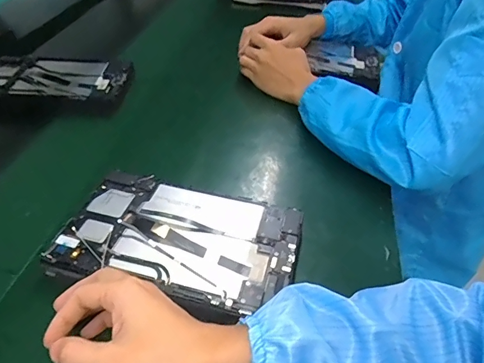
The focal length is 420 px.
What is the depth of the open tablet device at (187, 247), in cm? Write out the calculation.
Edge pixels: (63, 226), (294, 280)
True span ≈ 25.5 cm
Span in pixels = √((294 − 63)² + (280 − 226)²) = 237 px
Depth = focal length × true span / span in pixels = 420 × 25.5 / 237 = 45.2 cm
